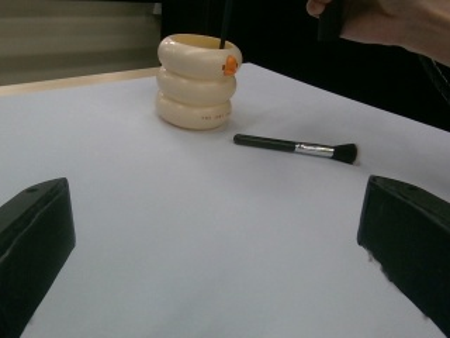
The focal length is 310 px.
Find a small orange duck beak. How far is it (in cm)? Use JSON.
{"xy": [229, 66], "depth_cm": 34.4}
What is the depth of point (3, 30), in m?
1.28
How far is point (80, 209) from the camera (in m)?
0.24
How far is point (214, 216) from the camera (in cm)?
25.6
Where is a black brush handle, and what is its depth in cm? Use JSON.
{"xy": [331, 17], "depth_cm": 33.3}
